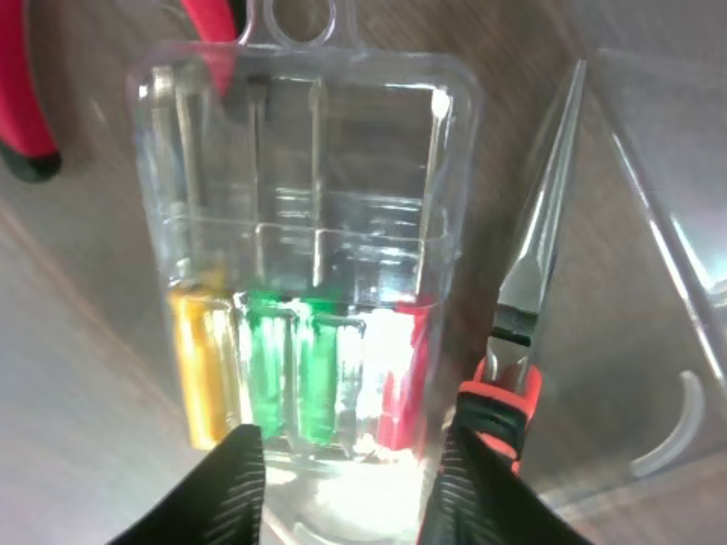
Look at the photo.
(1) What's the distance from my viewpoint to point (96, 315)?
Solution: around 6.4 inches
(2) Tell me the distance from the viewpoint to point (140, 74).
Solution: around 5.1 inches
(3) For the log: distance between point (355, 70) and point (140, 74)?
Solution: around 2.4 inches
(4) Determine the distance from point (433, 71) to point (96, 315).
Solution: around 5.2 inches
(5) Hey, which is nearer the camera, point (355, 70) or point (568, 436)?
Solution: point (355, 70)
